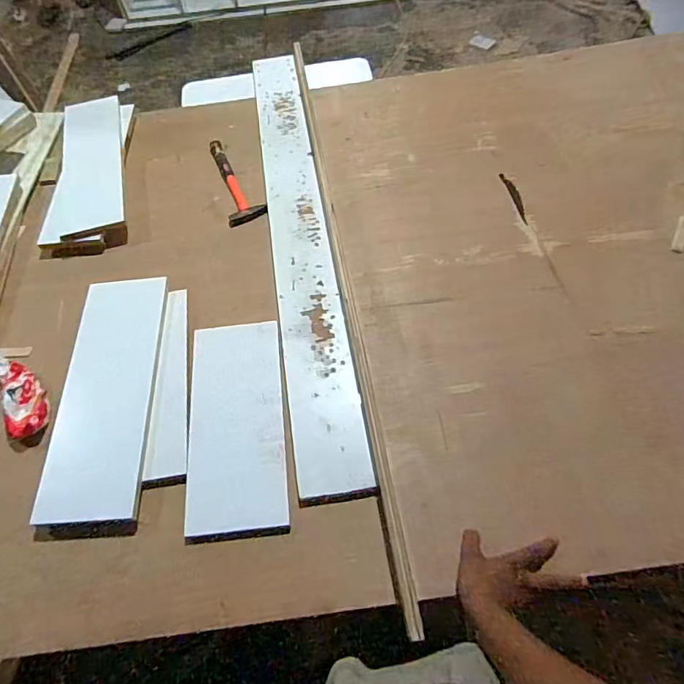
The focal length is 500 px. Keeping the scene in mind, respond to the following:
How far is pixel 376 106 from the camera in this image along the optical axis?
127.1cm

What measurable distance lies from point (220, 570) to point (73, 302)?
2.022 feet

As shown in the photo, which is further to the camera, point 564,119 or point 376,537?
point 564,119

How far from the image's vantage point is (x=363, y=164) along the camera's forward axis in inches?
46.81

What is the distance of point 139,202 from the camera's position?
113.8cm

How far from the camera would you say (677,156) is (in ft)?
3.860

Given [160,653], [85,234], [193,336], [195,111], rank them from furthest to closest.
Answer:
[195,111]
[85,234]
[193,336]
[160,653]

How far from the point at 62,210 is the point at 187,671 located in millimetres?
945

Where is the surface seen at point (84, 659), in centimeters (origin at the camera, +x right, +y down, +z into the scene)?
(-38.0, 45.5, 75.0)

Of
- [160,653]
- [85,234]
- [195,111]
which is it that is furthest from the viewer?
[195,111]

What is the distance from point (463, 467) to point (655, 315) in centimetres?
54.0

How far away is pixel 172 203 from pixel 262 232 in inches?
10.10

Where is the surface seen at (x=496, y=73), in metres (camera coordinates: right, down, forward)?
(0.416, -0.745, 1.329)

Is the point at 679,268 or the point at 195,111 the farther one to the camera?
the point at 195,111

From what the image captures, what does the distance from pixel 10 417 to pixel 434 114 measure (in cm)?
118.7

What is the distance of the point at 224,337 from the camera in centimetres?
93.7

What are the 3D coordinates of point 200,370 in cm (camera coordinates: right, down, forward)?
(-26.5, 4.6, 90.3)

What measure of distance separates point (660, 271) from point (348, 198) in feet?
2.171

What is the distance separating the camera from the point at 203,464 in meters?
0.824

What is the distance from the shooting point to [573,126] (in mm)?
1274

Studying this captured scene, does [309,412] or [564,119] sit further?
[564,119]

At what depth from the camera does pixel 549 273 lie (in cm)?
99.3

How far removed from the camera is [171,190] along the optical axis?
115.6cm
